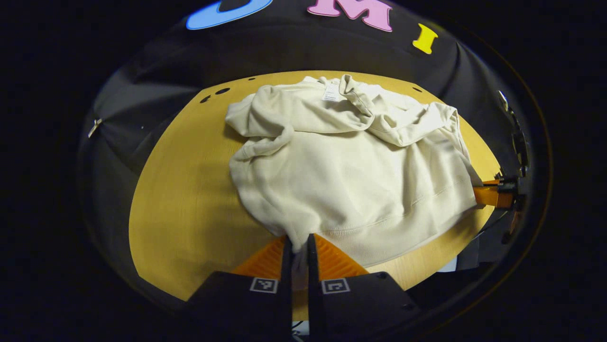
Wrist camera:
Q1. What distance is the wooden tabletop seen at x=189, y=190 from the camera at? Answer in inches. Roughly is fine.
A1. 7in

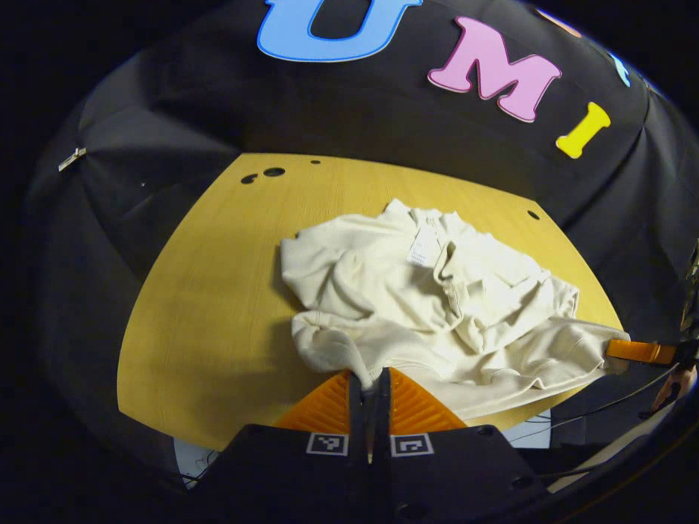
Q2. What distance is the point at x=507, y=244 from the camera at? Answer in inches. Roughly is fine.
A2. 19in

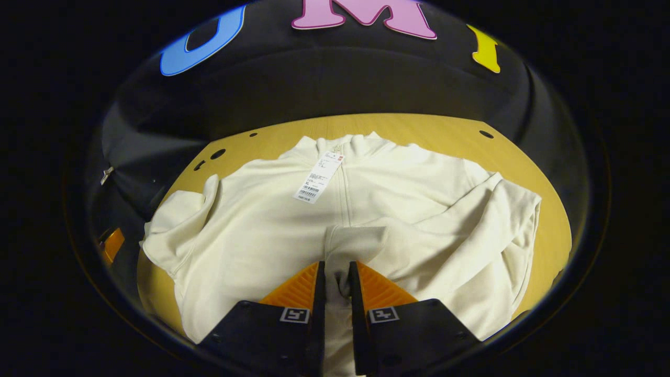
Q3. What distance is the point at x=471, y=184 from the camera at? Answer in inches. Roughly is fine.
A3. 8in

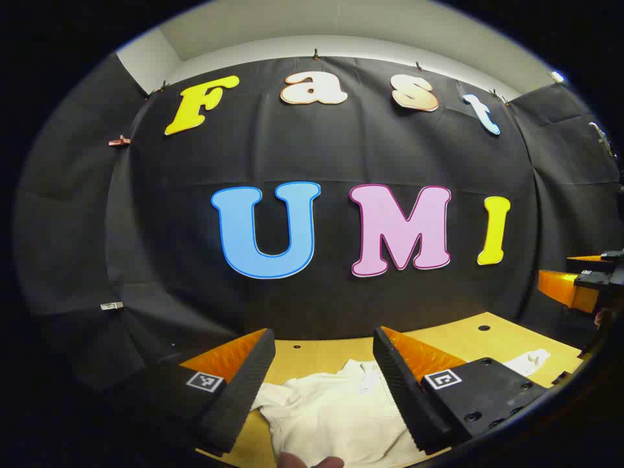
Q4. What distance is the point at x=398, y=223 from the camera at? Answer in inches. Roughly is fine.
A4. 24in

